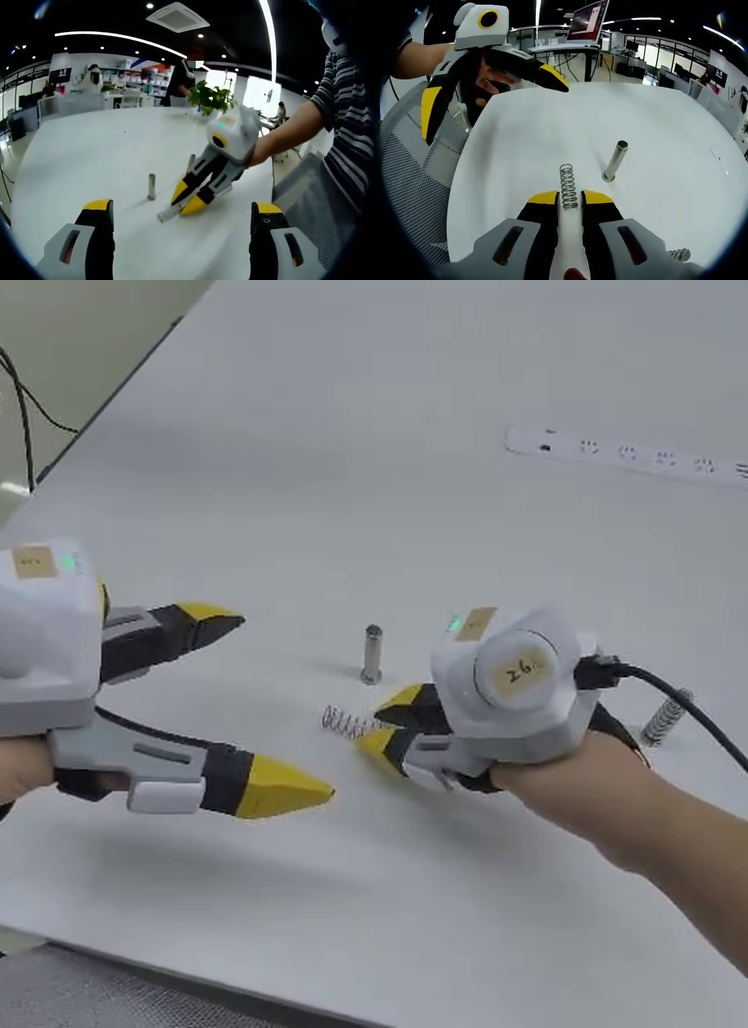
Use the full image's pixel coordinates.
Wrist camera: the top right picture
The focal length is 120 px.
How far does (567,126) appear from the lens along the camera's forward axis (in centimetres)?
22.0

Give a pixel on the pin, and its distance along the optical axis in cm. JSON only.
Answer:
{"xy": [615, 160], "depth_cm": 11.6}

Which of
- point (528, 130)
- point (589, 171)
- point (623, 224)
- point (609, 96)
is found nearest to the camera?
point (623, 224)

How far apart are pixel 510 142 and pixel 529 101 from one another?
0.155 m

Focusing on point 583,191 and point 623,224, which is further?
point 583,191

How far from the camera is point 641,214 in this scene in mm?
98

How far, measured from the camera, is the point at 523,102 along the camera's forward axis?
0.307 m

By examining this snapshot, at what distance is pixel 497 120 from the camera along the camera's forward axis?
0.799ft

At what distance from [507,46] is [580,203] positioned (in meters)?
0.233

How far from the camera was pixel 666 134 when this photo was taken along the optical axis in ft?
0.664

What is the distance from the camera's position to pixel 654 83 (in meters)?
3.441

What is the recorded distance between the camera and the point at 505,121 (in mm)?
236

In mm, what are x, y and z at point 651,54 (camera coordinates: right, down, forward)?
(3609, -3588, 3353)

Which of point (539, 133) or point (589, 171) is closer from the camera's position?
point (589, 171)

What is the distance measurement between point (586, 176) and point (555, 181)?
37 mm

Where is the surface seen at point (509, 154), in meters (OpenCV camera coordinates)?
(-0.084, 0.023, 0.169)

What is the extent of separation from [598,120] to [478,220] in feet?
0.821

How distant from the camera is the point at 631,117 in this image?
0.802ft
